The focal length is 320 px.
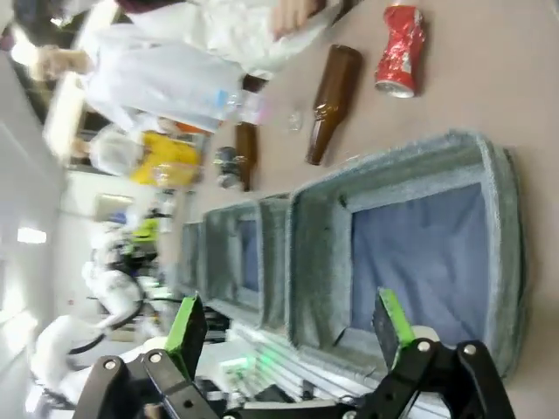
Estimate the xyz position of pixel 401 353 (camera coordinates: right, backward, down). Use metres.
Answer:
(0.040, -0.093, 0.045)

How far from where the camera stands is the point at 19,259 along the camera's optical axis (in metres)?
3.108

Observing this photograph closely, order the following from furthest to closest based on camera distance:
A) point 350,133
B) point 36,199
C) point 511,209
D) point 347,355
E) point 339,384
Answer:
point 36,199, point 339,384, point 350,133, point 347,355, point 511,209

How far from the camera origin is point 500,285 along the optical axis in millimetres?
179

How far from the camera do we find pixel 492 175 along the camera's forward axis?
0.187 meters

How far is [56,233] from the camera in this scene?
427.5cm

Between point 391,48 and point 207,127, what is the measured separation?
1057 millimetres

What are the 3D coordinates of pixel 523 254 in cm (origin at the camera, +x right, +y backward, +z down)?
(21.8, -22.2, 3.5)

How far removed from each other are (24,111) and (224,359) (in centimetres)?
385.8

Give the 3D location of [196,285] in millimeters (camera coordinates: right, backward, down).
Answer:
(-280, -1024, 236)

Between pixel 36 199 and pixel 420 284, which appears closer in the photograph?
pixel 420 284

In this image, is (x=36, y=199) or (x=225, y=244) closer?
(x=225, y=244)

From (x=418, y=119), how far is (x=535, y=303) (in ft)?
0.823

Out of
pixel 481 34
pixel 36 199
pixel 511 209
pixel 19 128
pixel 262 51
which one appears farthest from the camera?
pixel 36 199

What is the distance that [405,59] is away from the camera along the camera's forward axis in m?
0.330

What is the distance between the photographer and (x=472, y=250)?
10.70 inches

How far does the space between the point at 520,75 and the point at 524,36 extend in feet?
0.158

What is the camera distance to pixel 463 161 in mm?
267

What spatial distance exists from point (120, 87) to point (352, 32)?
1.012m

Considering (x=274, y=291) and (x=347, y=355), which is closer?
(x=347, y=355)

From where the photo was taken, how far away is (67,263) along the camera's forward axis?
433.0 centimetres

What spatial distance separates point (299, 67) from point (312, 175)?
0.875ft

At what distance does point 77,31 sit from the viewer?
9.636 feet
